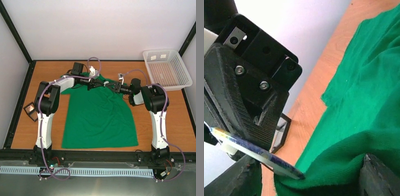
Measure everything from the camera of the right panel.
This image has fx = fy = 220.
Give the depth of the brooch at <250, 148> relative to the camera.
The estimated depth of the brooch at <250, 148> from the camera is 9 cm.
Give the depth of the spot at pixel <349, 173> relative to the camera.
The estimated depth of the spot at pixel <349, 173> from the camera is 9 cm.
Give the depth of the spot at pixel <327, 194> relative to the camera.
The estimated depth of the spot at pixel <327, 194> from the camera is 9 cm.
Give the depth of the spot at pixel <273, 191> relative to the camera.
The estimated depth of the spot at pixel <273, 191> from the camera is 44 cm.
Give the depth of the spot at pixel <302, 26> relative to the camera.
The estimated depth of the spot at pixel <302, 26> from the camera is 69 cm.
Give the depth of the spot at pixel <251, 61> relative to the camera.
The estimated depth of the spot at pixel <251, 61> from the camera is 17 cm.
